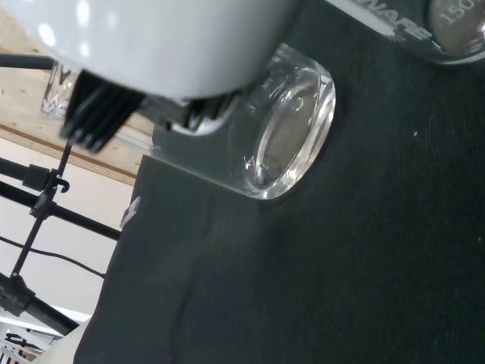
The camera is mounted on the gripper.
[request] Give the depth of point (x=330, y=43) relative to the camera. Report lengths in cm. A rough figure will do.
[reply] I'd say 21 centimeters.
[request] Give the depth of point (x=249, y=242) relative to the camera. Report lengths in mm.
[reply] Approximately 210 millimeters.
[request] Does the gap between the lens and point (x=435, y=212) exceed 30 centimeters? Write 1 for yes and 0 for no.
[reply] 0
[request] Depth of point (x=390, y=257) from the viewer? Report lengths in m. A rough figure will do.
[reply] The depth is 0.13 meters.
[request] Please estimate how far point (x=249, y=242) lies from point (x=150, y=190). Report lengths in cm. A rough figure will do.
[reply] Around 24 centimeters.
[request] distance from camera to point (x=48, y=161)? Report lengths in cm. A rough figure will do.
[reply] Estimated at 187 centimeters.
